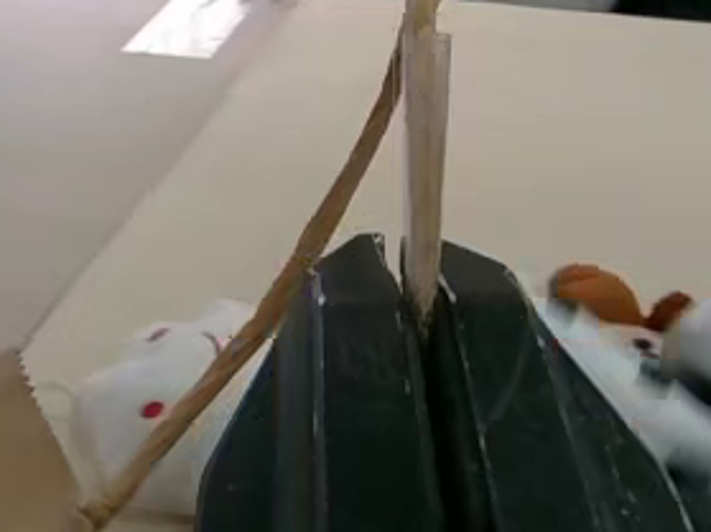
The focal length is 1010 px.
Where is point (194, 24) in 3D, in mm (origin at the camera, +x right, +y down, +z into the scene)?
(-106, -160, 653)

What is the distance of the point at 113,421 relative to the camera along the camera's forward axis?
280 mm

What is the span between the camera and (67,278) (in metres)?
0.43

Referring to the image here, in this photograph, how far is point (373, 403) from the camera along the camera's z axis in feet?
0.22

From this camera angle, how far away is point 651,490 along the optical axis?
0.216 ft

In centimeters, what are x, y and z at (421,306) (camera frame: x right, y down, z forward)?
(0.5, 0.3, 7.9)

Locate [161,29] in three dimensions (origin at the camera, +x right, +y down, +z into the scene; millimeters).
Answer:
(-126, -155, 644)

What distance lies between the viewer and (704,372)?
8.49 inches

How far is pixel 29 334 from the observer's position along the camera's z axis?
1.304 feet

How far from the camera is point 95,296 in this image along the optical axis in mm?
418

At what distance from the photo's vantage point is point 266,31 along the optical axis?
25.24 inches

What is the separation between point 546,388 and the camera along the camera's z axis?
70 millimetres
